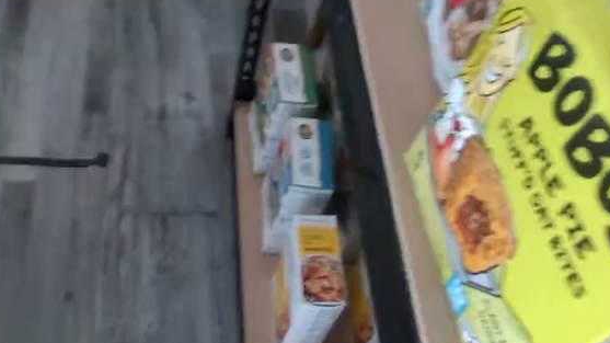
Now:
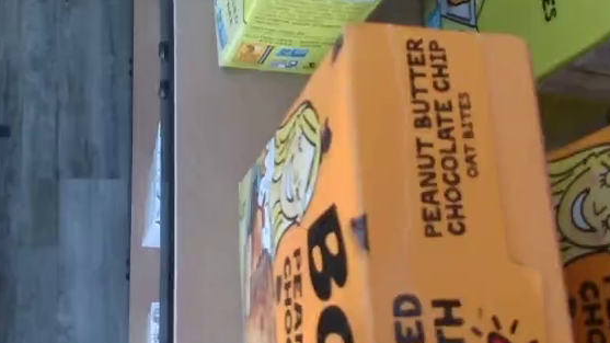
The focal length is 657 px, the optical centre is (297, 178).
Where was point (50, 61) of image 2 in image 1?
[164, 339]
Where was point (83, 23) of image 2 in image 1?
[193, 298]
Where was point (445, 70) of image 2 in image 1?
out of view
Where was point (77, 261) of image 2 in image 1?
out of view
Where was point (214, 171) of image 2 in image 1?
out of view
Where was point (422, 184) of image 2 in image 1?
out of view
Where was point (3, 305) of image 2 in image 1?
out of view
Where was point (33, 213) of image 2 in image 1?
out of view
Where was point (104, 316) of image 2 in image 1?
out of view
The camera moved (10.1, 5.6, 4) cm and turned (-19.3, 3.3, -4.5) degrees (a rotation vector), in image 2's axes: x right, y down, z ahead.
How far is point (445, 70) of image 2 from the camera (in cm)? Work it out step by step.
Match in image 1: out of view, so can't triangulate
Depth by eye ≈ 15.5 cm
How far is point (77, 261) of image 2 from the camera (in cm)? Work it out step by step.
Match in image 1: out of view, so can't triangulate
Depth by eye ≈ 96.0 cm
